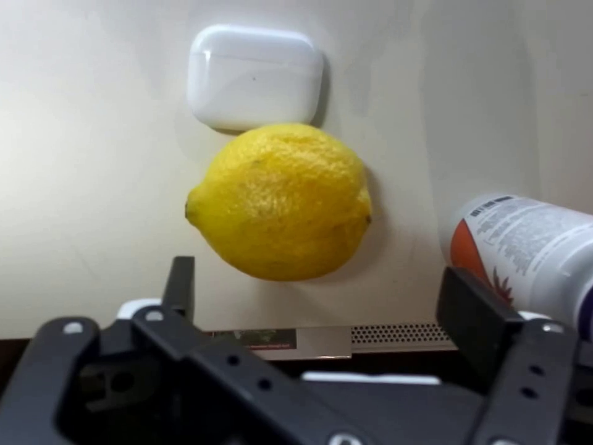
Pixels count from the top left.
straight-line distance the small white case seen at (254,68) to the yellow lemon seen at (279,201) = 7 centimetres
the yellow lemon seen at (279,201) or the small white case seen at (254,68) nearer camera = the yellow lemon
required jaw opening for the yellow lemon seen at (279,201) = 7 centimetres
